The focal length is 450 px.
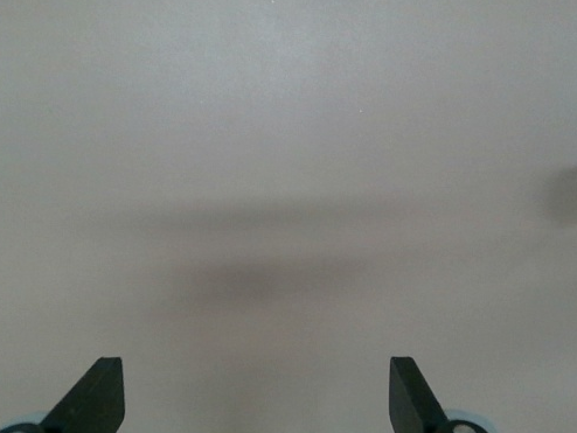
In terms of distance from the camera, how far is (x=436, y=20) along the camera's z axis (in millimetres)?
535

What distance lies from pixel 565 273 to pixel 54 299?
0.691 meters

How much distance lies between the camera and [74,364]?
62.3cm

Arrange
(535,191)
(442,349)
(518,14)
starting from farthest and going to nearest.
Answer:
(442,349), (535,191), (518,14)

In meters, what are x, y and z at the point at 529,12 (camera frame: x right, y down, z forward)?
(0.293, -0.248, 0.536)

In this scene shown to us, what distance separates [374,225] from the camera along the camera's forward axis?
0.593 meters

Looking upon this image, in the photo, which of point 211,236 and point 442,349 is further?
point 442,349

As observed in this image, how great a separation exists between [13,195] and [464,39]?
1.946 feet

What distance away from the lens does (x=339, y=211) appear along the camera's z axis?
23.11 inches

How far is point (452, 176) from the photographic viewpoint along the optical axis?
582mm

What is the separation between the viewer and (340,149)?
56.8 centimetres

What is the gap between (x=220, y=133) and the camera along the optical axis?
557 mm

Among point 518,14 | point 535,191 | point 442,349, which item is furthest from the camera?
point 442,349

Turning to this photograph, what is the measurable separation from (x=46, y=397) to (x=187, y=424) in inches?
7.83

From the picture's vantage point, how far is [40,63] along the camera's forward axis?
1.733ft

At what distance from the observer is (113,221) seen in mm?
578

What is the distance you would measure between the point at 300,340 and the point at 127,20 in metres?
0.464

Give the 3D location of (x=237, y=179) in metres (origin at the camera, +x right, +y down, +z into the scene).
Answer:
(-0.064, -0.048, 0.572)

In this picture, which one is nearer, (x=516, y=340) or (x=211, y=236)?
(x=211, y=236)

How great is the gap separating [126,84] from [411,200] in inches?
15.13

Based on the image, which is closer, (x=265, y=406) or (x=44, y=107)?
(x=44, y=107)

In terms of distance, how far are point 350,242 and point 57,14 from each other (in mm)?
452

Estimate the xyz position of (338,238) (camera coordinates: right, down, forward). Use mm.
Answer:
(65, 29, 596)
